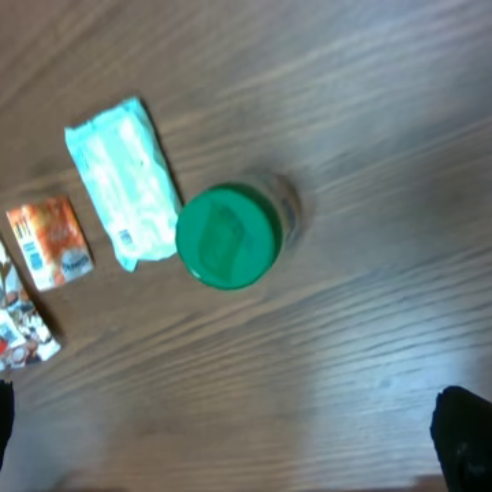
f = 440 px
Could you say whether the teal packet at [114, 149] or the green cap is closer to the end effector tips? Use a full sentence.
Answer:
For the teal packet versus the green cap, the item nearer the tool tip is the green cap.
